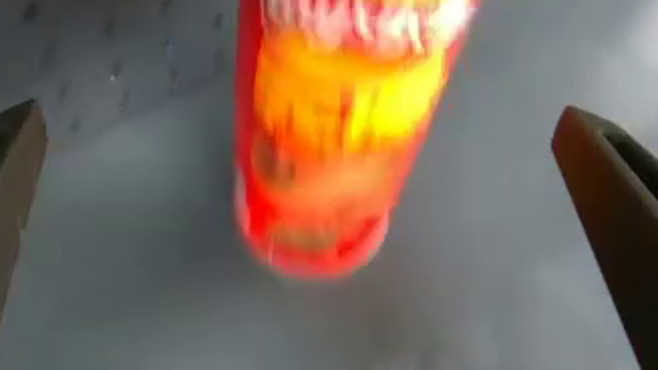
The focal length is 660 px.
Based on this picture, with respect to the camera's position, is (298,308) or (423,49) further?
(298,308)

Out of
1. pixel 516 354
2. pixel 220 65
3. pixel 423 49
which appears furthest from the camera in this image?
pixel 220 65

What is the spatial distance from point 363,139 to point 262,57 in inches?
1.38

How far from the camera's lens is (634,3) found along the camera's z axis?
0.367m

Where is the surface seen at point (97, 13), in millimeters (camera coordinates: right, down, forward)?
(-96, -71, 264)

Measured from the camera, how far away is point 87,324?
0.268m

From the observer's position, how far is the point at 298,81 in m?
0.166

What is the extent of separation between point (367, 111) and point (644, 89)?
22.2 centimetres

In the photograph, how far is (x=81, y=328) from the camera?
26.7 centimetres

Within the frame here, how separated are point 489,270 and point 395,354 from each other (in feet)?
0.172

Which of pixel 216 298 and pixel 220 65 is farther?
pixel 220 65

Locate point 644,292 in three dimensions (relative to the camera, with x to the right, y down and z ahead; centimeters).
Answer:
(4.7, 1.6, 10.7)

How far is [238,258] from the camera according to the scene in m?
0.289

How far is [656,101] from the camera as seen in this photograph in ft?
1.104

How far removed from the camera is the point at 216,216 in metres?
0.296

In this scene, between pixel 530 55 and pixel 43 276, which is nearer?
pixel 43 276

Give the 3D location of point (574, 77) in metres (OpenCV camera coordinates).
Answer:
(0.117, -0.052, 0.338)

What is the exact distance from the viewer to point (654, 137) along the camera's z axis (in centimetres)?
32.6

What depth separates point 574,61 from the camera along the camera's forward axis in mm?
343

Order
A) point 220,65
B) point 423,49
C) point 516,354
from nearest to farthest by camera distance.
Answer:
point 423,49, point 516,354, point 220,65

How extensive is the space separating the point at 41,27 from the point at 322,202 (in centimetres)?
13.7

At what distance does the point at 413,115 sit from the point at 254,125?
0.047 metres

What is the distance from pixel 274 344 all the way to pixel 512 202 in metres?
0.119
